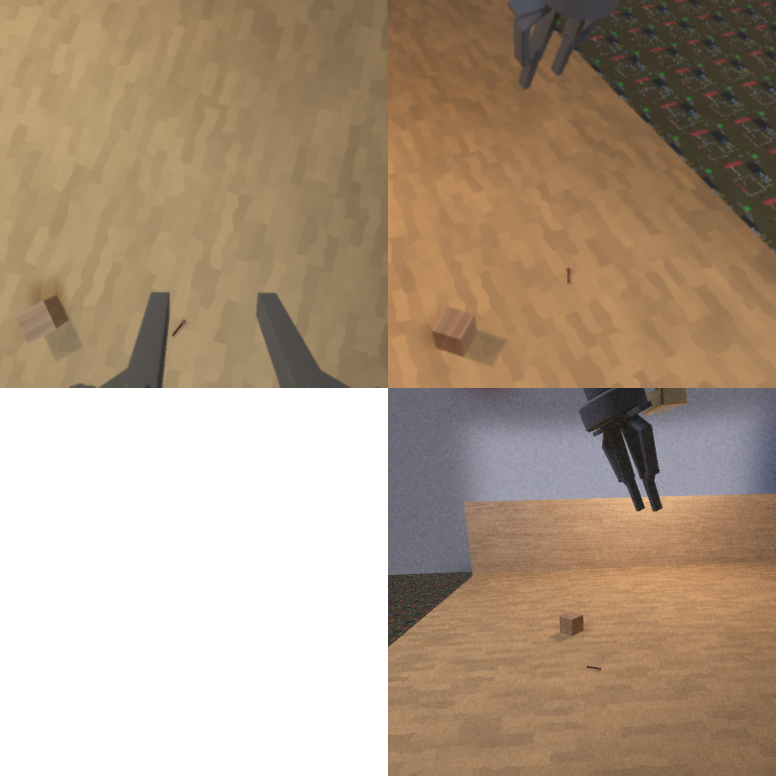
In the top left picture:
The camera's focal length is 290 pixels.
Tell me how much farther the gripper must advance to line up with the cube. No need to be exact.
17 centimetres.
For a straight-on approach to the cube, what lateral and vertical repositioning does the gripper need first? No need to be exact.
Move the gripper 17 centimetres to the left and 14 centimetres down.
